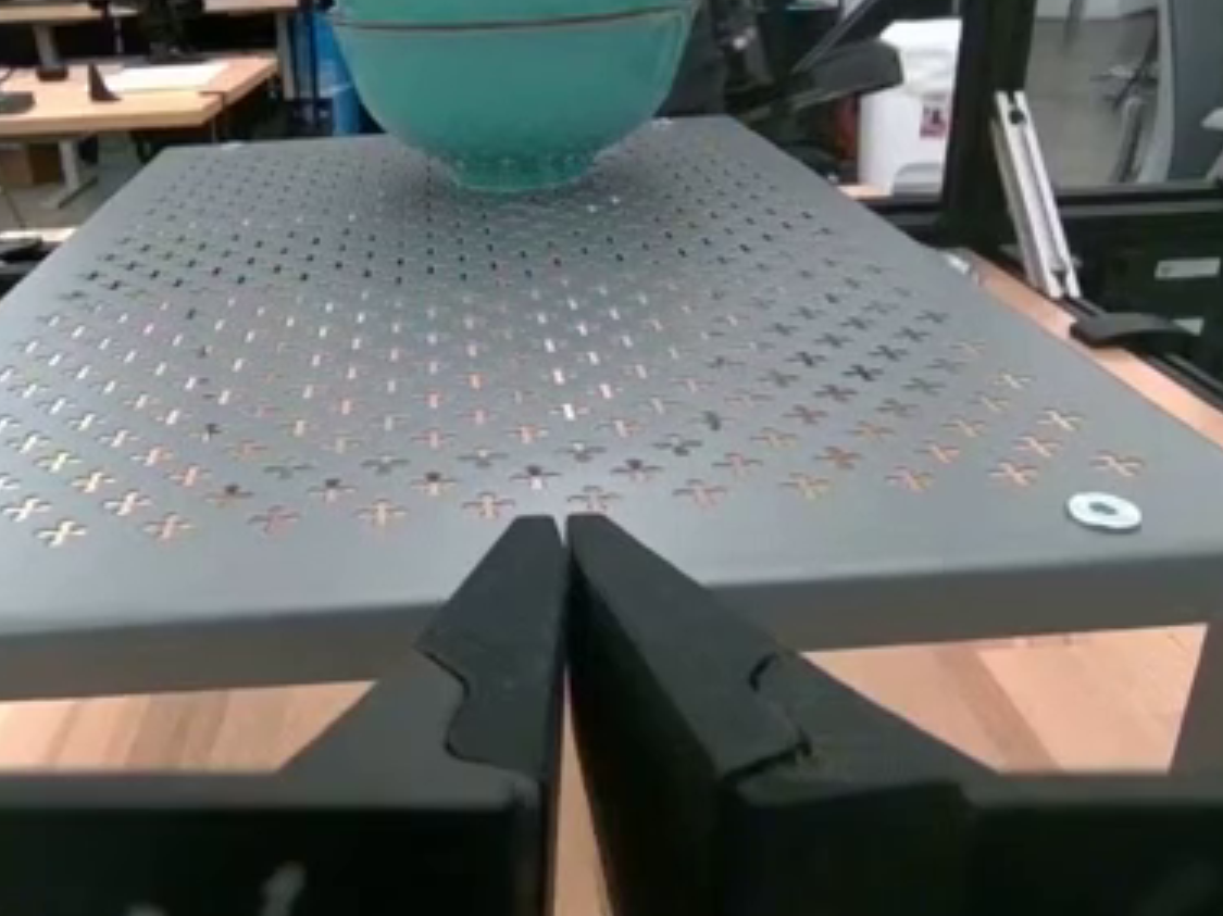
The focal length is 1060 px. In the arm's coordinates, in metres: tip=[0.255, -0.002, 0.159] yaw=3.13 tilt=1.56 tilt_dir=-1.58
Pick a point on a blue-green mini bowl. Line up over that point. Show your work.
Blue-green mini bowl: at (510, 99)
Spot straight below the gripper: (570, 717)
Error right in the picture ≈ 0.002 m
Error up in the picture ≈ 0.219 m
Picture right, in the arm's axes = (cos(yaw), sin(yaw)) = (cos(3.13), sin(3.13)) = (-1.000, 0.012)
Picture up, in the arm's axes = (-sin(yaw), cos(yaw)) = (-0.012, -1.000)
Move = error right × picture right + error up × picture up = 0.002 × (-1.000, 0.012) + 0.219 × (-0.012, -1.000) = (-0.005, -0.219) m
New position = tip + move = (0.255, -0.002) + (-0.005, -0.219) = (0.250, -0.221) m
Length of the move = √((-0.005)² + (-0.219)²) = 0.219 m
Lined up already (within 0.02 m)? 0.219 ≥ 0.02, so no
